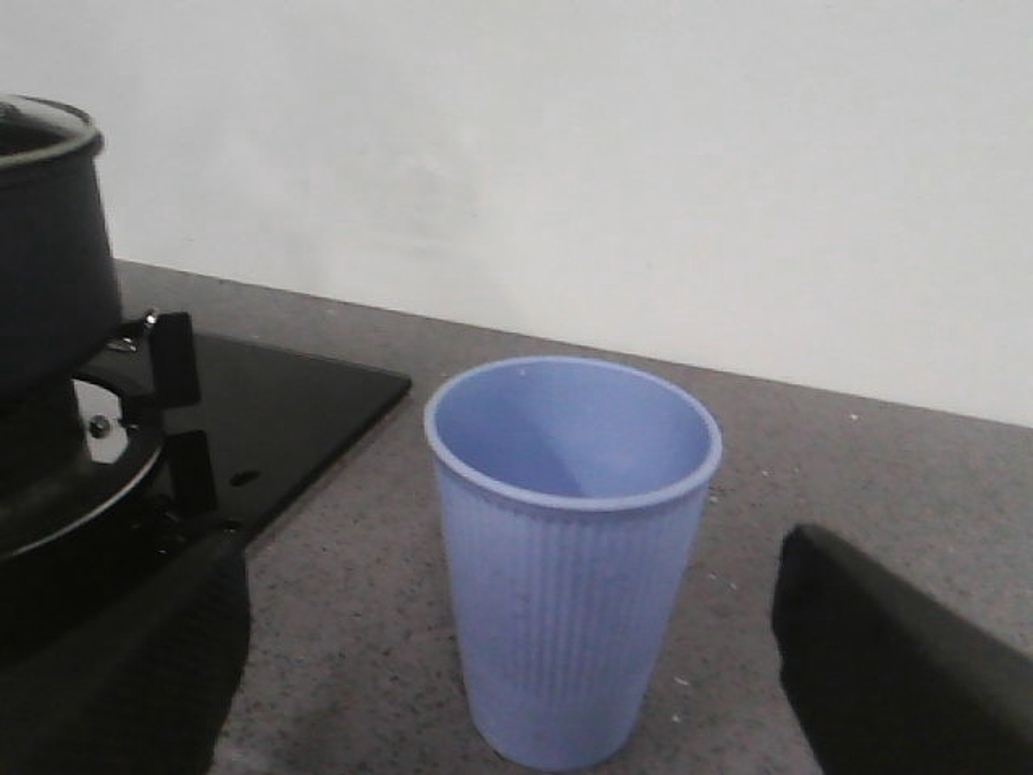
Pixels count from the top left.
The width of the light blue ribbed cup is 2.6 in.
Looking through the camera, the pot is about 12.0 in away.
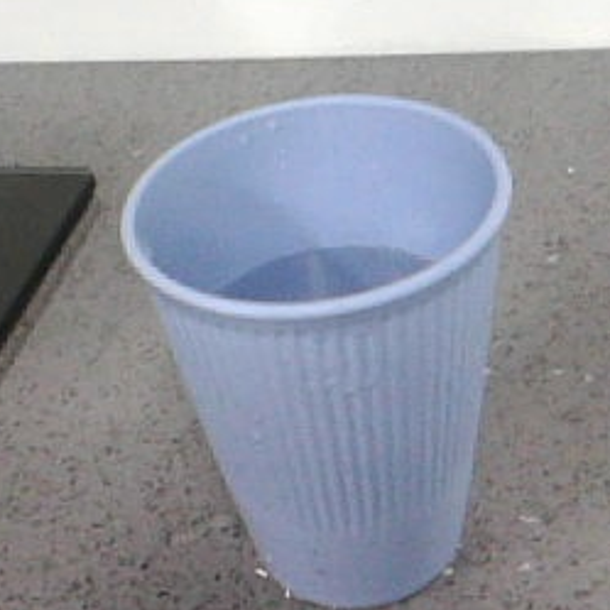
Looking through the camera, the light blue ribbed cup is about 11.1 in away.
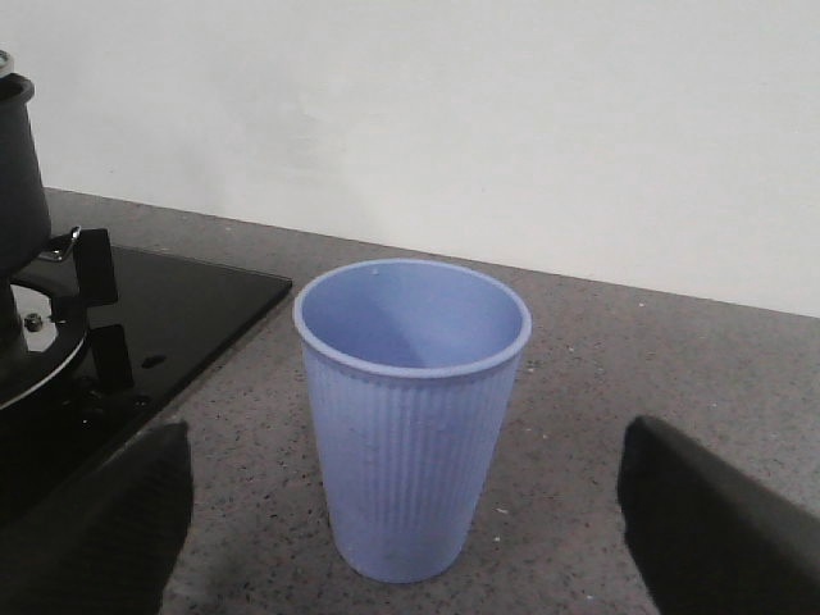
Looking through the camera, the light blue ribbed cup is about 10.3 in away.
